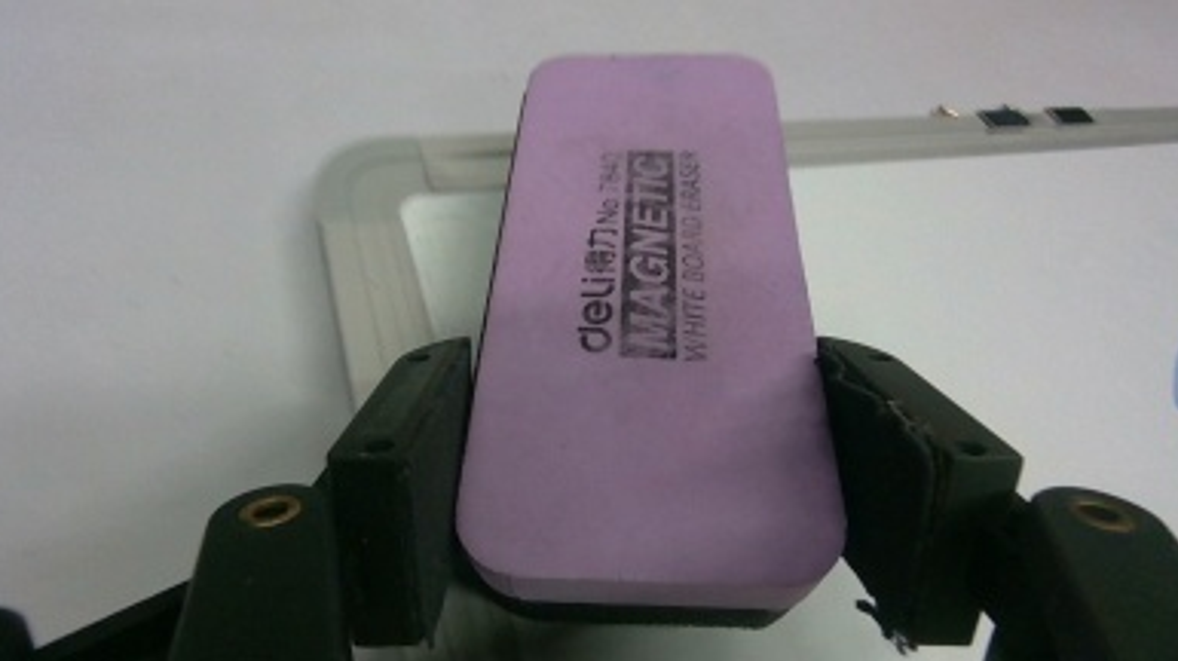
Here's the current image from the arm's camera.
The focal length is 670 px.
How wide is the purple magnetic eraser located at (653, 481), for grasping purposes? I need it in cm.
about 4.6 centimeters
